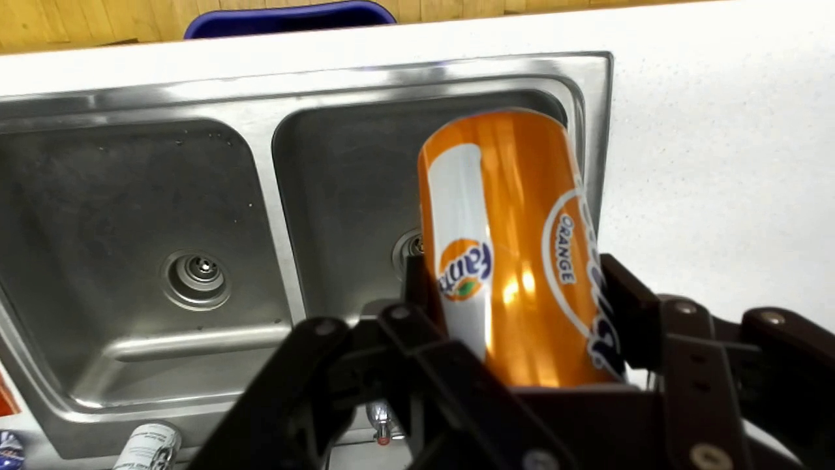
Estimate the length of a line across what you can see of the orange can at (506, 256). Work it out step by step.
Physical span ≈ 5.1 cm
Opposite edges: (430, 274), (594, 237)
Span in the image = √((594 - 430)² + (274 - 237)²) = 168 px
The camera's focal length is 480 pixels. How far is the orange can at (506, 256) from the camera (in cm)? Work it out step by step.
Distance = focal length · physical span / span in the image = 480 · 5.1 / 168 = 14.6 cm
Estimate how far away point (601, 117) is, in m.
0.57
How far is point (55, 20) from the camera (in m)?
1.23
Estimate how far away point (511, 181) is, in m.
0.14
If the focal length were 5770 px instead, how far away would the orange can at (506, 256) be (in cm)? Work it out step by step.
Distance = focal length · physical span / span in the image = 5770 · 5.1 / 168 = 175.2 cm
